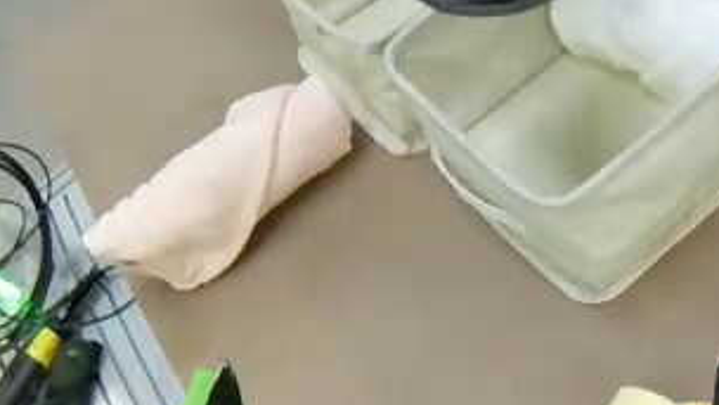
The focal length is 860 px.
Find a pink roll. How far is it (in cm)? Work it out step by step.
Location: (180, 230)
Edge pixels: (135, 268), (332, 98)
Span in the image = √((332 − 135)² + (268 − 98)²) = 260 px
Actual span ≈ 22.0 cm
Depth = focal length × actual span ÷ span in the image = 860 × 22.0 ÷ 260 = 72.8 cm
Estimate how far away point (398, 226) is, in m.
0.704
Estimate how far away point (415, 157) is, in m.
0.745
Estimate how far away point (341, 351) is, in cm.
64.6
